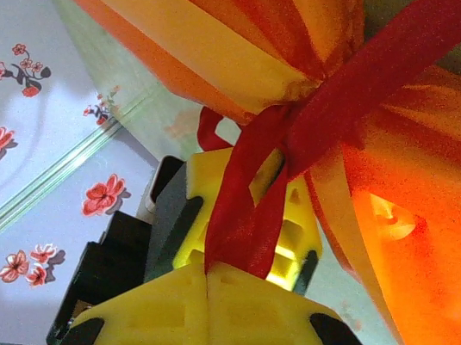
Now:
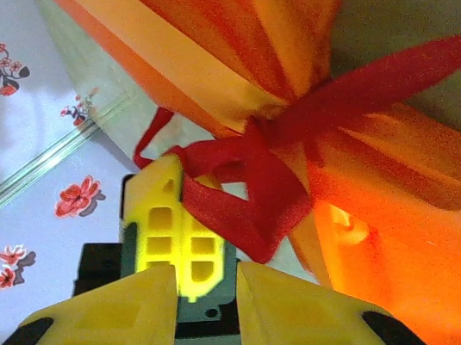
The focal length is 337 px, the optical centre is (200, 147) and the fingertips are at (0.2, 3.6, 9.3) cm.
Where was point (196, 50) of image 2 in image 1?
[214, 25]
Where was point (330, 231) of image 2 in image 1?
[372, 225]
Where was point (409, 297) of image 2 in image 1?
out of view
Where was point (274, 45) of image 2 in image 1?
[301, 14]
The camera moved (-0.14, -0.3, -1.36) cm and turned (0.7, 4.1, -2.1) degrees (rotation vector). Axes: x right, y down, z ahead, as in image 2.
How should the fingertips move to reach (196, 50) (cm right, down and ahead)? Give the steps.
In image 1: (214, 25)
Lens distortion: small
With the camera's turn undone = (214, 25) rotated by (-0.7, -4.1, 2.1) degrees = (194, 30)
Parallax in y = 30 - 50 = -20 px
Pixels from centre = 30 - 147 = -117 px
Depth = (focal length * move down - pixels from centre * move ahead) / parallax = (337 * (-0.3) - (-117) * (-1.36)) / (-20) = (-101.1 - 159.12) / (-20) = -260.22 / (-20) = 13.0 cm
Right of the camera = (x - centre x) * depth / focal length = (196 - 200) * 13.0 / 337 = -0.2 cm
Down from the camera = (y - centre y) * depth / focal length = (50 - 147) * 13.0 / 337 = -3.7 cm
Offset = (right, down, depth) - fingertips = (-0.2, -3.7, 13.0) - (0.2, 3.6, 9.3) = (-0.4, -7.3, 3.7) cm
Would the fingertips close on that exact spot? no
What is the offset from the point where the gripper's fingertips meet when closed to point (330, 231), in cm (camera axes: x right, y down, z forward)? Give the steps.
In image 1: (372, 225)
Lens distortion: small
With the camera's turn undone = (372, 225) rotated by (-0.7, -4.1, 2.1) degrees = (340, 232)
Parallax in x = 340 - 330 = 10 px
Pixels from centre = 340 - 200 = 140 px
Depth = (focal length * move right - pixels from centre * move ahead) / parallax = (337 * (-0.14) - 140 * (-1.36)) / 10 = (-47.18 - (-190.4)) / 10 = 143.22 / 10 = 14.3 cm
Right of the camera = (x - centre x) * depth / focal length = (330 - 200) * 14.3 / 337 = 5.5 cm
Down from the camera = (y - centre y) * depth / focal length = (231 - 147) * 14.3 / 337 = 3.6 cm
Offset = (right, down, depth) - fingertips = (5.5, 3.6, 14.3) - (0.2, 3.6, 9.3) = (5.3, 0.0, 5.0) cm
Would the fingertips close on that exact spot? no
